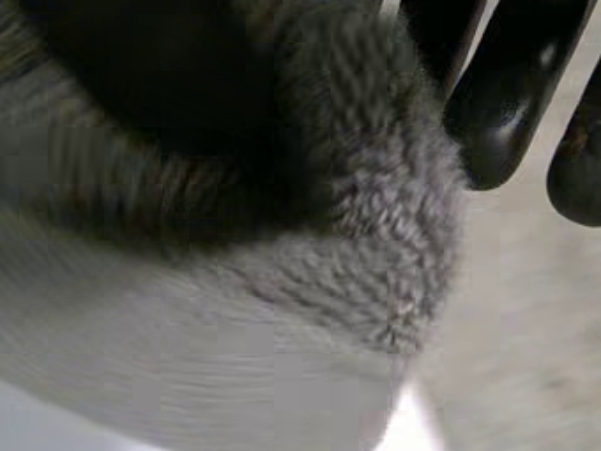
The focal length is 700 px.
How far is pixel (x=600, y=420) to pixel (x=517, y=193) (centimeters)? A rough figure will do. Taking depth into account, pixel (x=600, y=420) and pixel (x=517, y=193) are 18 cm apart.
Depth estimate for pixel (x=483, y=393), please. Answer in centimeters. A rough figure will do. Looking through the camera, pixel (x=483, y=393) is about 53 cm away.
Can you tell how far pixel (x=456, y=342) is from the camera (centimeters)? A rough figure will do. The distance between the lens and pixel (x=456, y=342) is 53 cm.
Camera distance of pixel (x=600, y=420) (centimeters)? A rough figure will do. The estimated depth of pixel (x=600, y=420) from the camera is 49 cm.
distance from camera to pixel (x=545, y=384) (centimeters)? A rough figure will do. Looking through the camera, pixel (x=545, y=384) is about 51 cm away.
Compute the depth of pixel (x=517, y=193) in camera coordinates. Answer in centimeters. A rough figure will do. Seen from the camera, pixel (x=517, y=193) lies at a depth of 50 cm.
